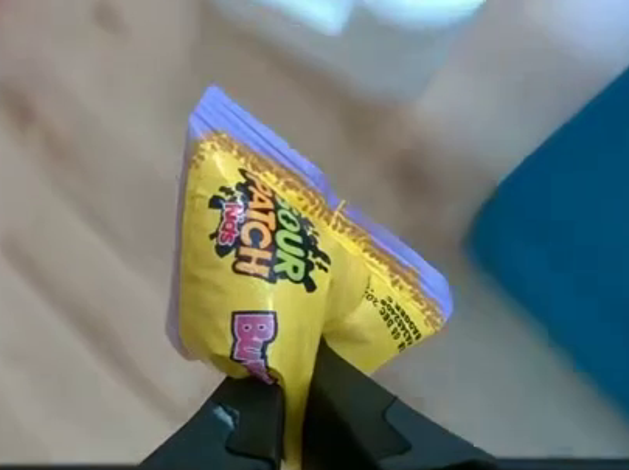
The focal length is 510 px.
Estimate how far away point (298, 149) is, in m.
0.247
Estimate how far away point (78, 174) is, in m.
0.259
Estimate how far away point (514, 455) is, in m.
0.223
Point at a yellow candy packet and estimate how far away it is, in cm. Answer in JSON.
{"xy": [297, 273], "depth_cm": 9.0}
